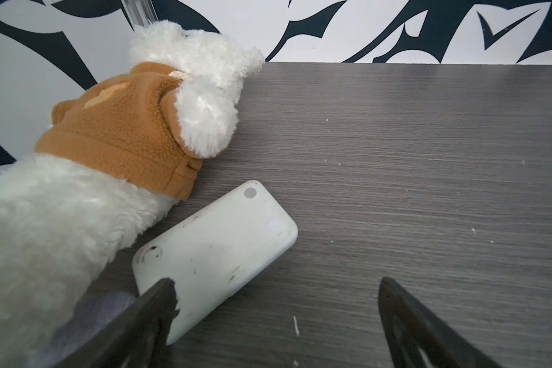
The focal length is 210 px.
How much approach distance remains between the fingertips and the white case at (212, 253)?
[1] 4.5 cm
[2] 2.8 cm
1
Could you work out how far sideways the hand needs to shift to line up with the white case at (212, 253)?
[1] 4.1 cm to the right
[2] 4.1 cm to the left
2
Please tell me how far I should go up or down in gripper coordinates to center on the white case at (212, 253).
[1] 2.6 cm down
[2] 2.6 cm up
1
